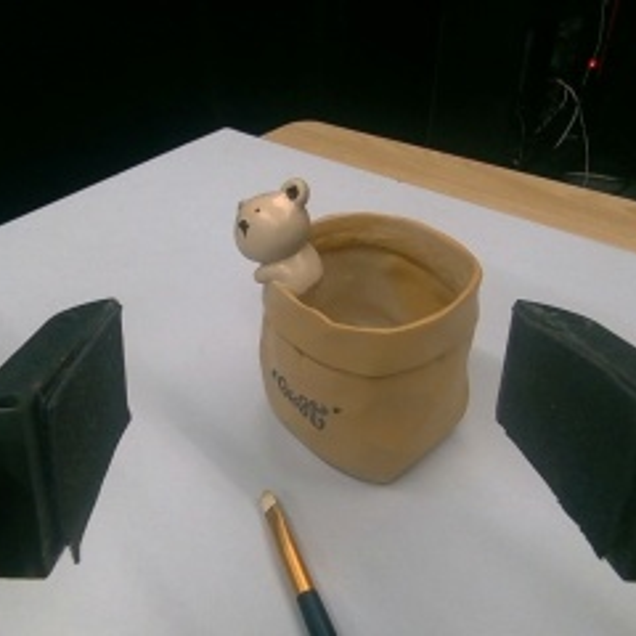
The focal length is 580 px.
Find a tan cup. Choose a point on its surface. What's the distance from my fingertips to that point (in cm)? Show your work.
Where the fingertips would meet: at (309, 362), depth ≈ 11.2 cm
Tan cup: at (364, 340), depth ≈ 17.7 cm
Ahead = object depth - fingertip depth = 17.7 - 11.2 = 6.5 cm
Right of the fingertips ≈ 2.2 cm
Down from the fingertips ≈ -0.2 cm
Straight-line distance = sqrt(ahead^2 + right^2 + down^2) = sqrt(6.5^2 + 2.2^2 + (-0.2)^2) = 6.9 cm
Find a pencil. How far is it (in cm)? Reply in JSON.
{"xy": [287, 547], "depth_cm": 19.8}
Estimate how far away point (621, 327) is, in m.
0.273
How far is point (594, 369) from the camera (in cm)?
7.9
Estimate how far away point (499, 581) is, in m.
0.186
